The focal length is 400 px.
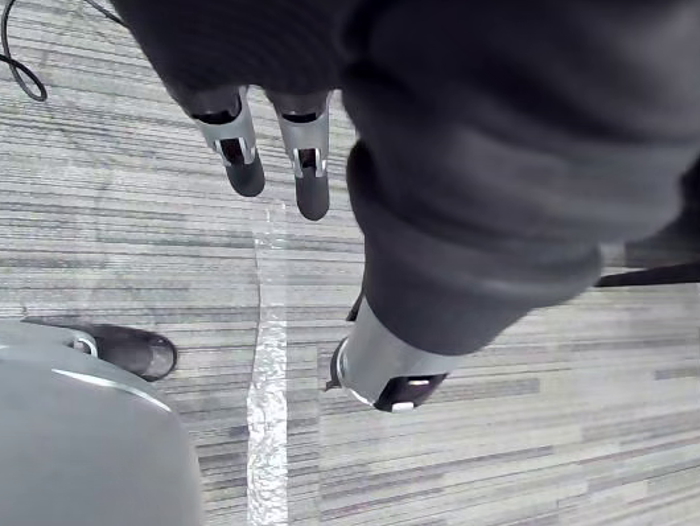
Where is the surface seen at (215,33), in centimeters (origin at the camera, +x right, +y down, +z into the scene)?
(-2.3, -3.9, 6.9)

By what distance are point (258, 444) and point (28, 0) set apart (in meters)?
0.671

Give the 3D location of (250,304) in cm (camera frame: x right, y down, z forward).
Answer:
(-14.7, 6.2, 59.5)

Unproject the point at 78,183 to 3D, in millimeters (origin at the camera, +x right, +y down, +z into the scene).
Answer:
(-353, -104, 531)

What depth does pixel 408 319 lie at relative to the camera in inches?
2.91

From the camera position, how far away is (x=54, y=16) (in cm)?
53.4

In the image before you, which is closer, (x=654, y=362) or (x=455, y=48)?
(x=455, y=48)

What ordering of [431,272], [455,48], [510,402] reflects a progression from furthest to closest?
1. [510,402]
2. [431,272]
3. [455,48]

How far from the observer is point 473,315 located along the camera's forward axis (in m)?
0.070

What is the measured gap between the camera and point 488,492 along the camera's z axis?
71.0 centimetres

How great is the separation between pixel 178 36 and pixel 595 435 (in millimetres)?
997

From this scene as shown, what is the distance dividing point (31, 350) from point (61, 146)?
51.8 centimetres

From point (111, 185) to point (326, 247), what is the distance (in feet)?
1.020

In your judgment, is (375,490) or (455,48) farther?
(375,490)

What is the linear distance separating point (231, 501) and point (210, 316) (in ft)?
0.858

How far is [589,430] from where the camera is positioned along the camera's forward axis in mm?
811

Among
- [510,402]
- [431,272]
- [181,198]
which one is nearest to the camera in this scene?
[431,272]

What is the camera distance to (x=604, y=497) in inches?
31.53

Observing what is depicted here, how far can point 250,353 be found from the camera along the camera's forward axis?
592 mm

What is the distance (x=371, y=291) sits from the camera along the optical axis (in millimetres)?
77

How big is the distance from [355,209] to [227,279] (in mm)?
550

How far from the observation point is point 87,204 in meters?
0.533

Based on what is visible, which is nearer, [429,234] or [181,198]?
[429,234]
